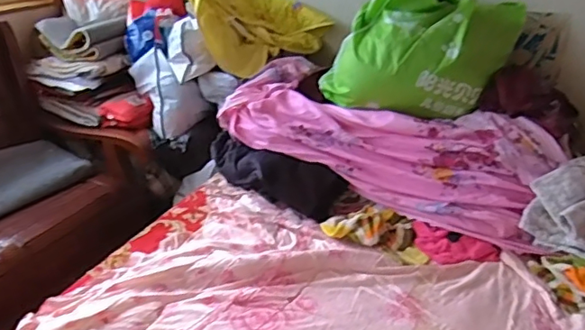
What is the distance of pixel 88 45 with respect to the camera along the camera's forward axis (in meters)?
1.972

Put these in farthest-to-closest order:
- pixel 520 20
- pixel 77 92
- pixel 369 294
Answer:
pixel 77 92 → pixel 520 20 → pixel 369 294

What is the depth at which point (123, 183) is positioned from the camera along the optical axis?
6.407 feet

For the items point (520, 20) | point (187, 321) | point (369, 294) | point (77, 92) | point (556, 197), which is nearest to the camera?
point (187, 321)

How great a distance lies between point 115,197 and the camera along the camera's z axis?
6.293 feet

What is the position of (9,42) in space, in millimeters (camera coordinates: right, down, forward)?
(-993, -429, 1909)

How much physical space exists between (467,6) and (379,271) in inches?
33.06

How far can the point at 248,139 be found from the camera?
5.515 feet

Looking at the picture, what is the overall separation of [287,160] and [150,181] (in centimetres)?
65.8

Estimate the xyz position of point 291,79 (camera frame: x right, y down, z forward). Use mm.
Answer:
(-3, -283, 1830)

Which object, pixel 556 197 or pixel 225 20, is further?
pixel 225 20

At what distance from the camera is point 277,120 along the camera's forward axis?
1.693 metres

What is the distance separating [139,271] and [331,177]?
615mm

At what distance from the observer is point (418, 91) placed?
1646mm

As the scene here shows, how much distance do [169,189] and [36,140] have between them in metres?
0.508

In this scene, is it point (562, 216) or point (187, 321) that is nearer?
point (187, 321)

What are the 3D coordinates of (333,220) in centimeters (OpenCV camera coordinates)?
(11.9, 15.9, 158.2)

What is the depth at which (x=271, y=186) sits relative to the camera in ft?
5.406

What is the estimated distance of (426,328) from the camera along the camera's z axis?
1279 mm

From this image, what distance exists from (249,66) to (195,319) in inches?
37.59

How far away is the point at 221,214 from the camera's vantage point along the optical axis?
159.5 cm

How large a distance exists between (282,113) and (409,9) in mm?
486
